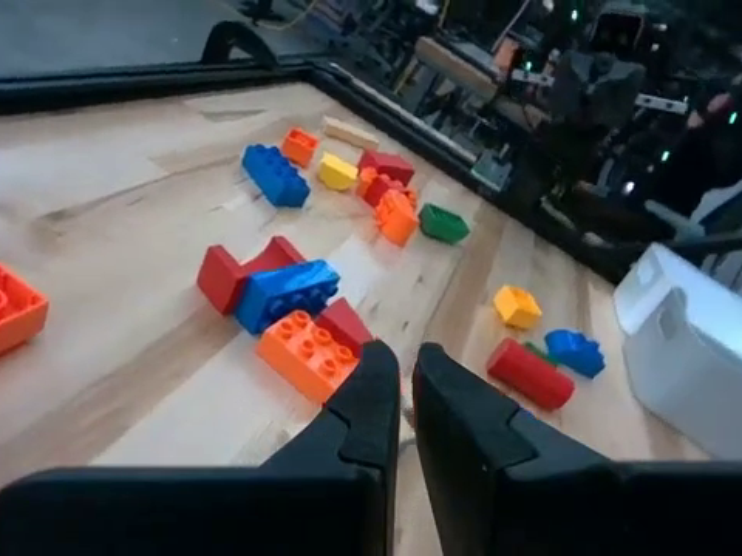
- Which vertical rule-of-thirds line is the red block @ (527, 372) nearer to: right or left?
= right
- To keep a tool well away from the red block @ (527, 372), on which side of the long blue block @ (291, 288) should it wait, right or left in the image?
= left
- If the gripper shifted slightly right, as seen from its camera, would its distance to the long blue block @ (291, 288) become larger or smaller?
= larger
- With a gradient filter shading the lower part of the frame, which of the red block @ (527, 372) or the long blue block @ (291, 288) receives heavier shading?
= the red block
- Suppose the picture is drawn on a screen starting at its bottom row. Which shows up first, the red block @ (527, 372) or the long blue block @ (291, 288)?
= the red block
